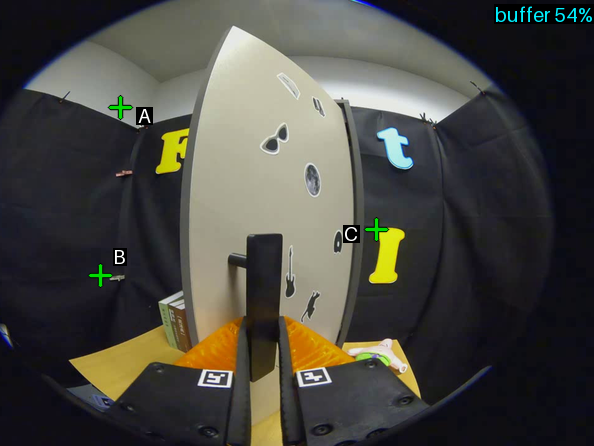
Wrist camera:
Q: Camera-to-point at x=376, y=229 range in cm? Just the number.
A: 96.2
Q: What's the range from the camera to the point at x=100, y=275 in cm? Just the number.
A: 64.6
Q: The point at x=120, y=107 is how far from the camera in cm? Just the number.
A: 80.5
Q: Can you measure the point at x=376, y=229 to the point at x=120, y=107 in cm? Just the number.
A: 195.3
